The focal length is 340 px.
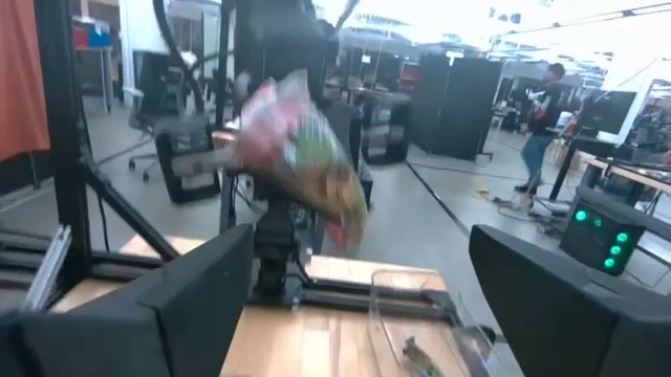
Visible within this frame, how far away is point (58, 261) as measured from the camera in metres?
0.59

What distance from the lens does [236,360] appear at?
525 millimetres

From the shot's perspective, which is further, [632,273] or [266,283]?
[632,273]

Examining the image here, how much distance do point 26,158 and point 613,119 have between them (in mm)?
5373

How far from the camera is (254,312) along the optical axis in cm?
63.0

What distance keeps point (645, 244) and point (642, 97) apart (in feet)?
4.97

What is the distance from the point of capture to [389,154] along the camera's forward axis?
10.98 inches

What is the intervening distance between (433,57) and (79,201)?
531.5cm

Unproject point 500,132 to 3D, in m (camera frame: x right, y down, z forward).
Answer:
(2.679, -0.875, 5.462)

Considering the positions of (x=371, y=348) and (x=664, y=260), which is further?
(x=664, y=260)

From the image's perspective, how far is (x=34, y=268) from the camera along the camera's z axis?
63.1 centimetres

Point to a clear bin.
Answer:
(420, 313)

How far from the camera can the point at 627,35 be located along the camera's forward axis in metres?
4.26

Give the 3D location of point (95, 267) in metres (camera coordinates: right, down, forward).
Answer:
(-0.463, 0.157, 0.650)

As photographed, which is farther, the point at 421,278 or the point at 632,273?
the point at 632,273

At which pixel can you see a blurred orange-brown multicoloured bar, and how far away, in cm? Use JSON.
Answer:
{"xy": [304, 157], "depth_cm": 20.5}

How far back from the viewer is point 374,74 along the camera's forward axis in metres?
5.09

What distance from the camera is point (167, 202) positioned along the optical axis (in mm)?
2818
